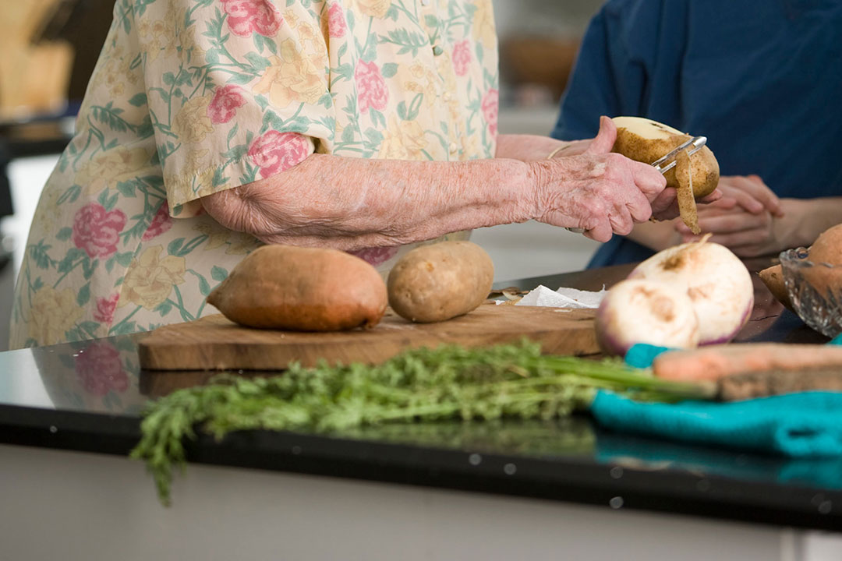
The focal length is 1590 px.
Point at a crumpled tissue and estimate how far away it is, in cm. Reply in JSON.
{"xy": [562, 298], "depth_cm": 128.3}
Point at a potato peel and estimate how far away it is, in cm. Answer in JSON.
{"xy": [686, 192], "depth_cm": 137.6}
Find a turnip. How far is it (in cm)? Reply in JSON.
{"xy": [705, 286], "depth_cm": 110.1}
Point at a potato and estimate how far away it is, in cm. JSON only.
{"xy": [302, 291], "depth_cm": 110.9}
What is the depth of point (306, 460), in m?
0.946
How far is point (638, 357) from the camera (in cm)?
103.4
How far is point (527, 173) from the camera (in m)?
1.359
